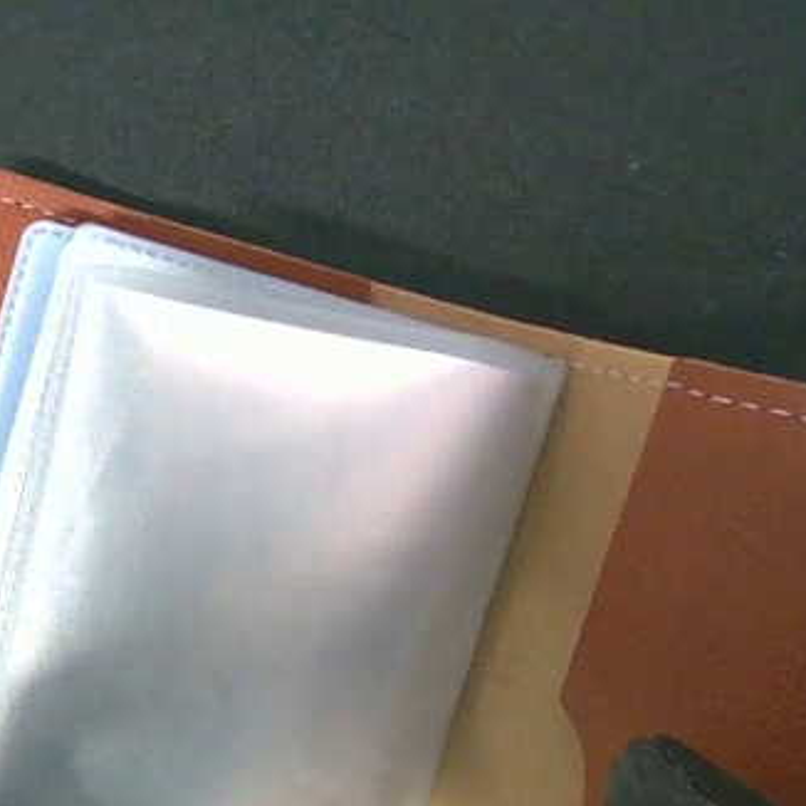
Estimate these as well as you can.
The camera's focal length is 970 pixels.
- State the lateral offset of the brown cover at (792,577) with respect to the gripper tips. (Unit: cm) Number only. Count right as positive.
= 4.9
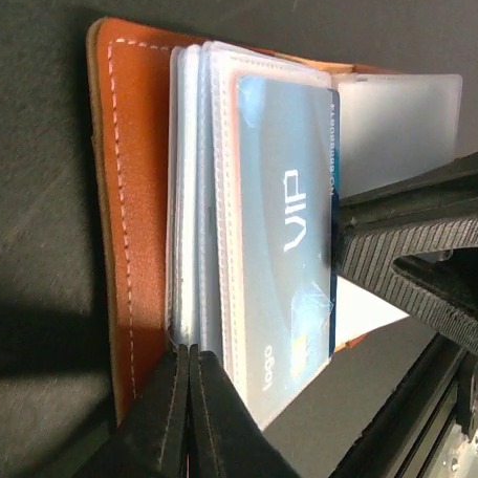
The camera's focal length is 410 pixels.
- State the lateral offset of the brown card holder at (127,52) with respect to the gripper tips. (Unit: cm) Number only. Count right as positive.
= -1.2
